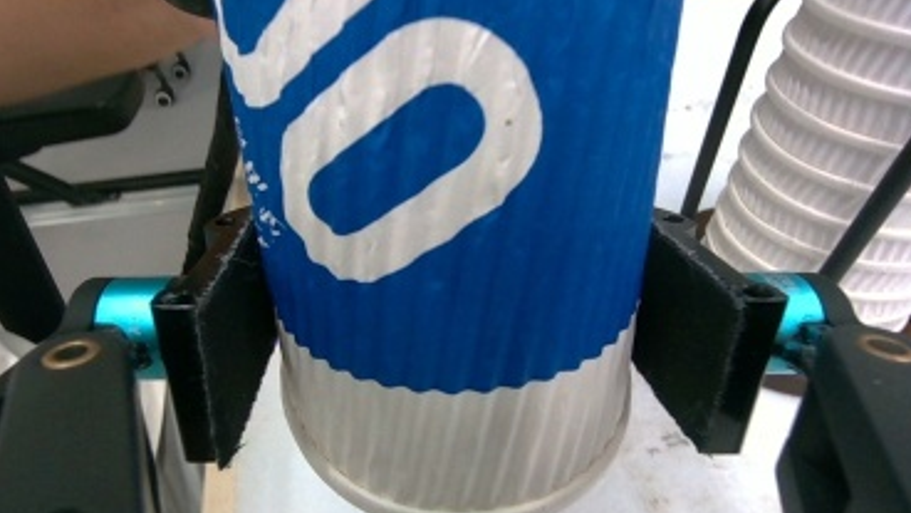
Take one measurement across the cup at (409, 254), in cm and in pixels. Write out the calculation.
True size ≈ 5.5 cm
Edge pixels: (263, 254), (644, 254)
Size in pixels = 644 − 263 = 381 px
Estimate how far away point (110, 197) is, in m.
1.427
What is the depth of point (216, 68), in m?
1.995
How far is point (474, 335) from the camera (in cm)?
7.1
